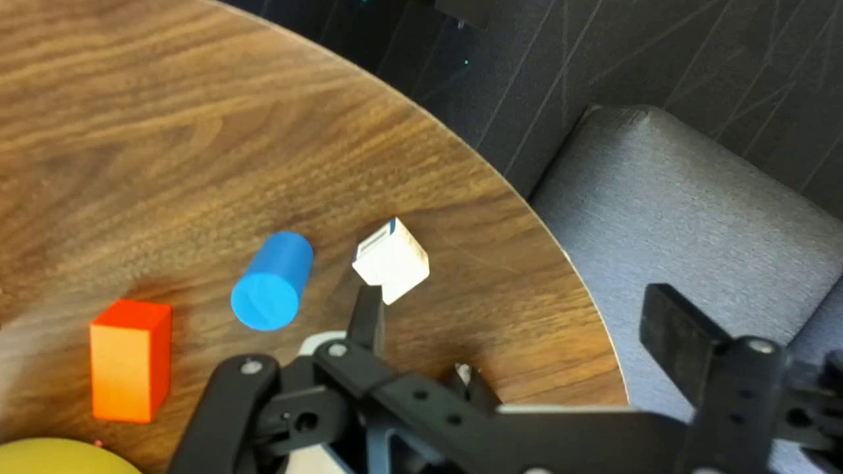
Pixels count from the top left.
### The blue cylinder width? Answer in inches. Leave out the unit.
1.1

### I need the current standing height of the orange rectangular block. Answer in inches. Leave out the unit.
1.2

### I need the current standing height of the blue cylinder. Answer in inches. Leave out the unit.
2.4

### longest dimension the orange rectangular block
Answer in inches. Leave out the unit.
2.6

